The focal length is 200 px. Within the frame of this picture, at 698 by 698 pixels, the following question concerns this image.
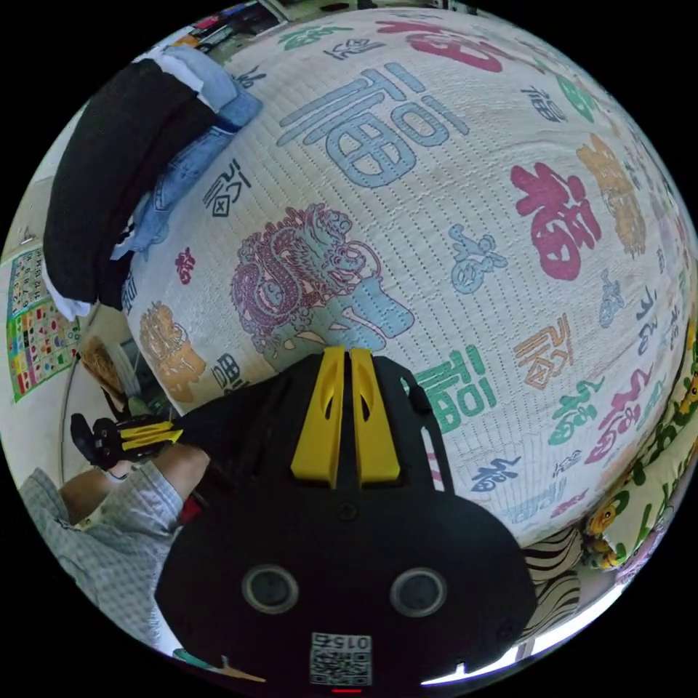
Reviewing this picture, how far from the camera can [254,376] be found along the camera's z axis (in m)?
0.192

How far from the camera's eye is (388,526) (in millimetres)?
41

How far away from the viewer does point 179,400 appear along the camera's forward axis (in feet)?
0.833

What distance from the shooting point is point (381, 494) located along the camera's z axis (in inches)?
1.92

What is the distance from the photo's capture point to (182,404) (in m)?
0.255
